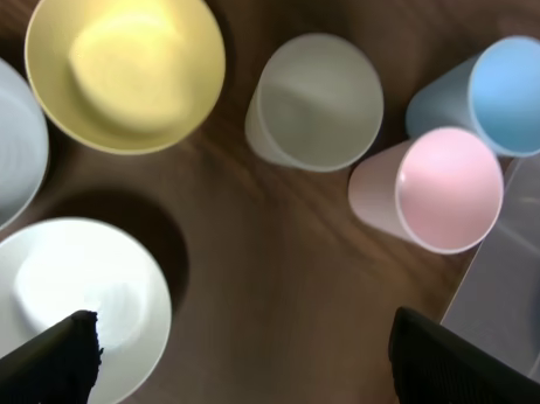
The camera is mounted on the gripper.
(1) Would you say the pink cup is left or right of the gripper?
Solution: Right.
(2) I need the approach-axis distance from the fingertips to the pink cup. [millimetres]
Solution: Approximately 188 millimeters.
